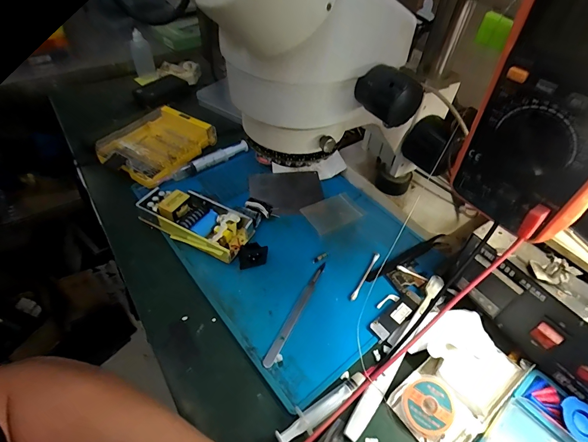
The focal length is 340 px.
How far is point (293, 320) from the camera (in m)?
0.338
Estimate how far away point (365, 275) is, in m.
0.368
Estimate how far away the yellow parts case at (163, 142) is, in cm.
49.8
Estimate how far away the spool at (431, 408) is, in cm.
28.0
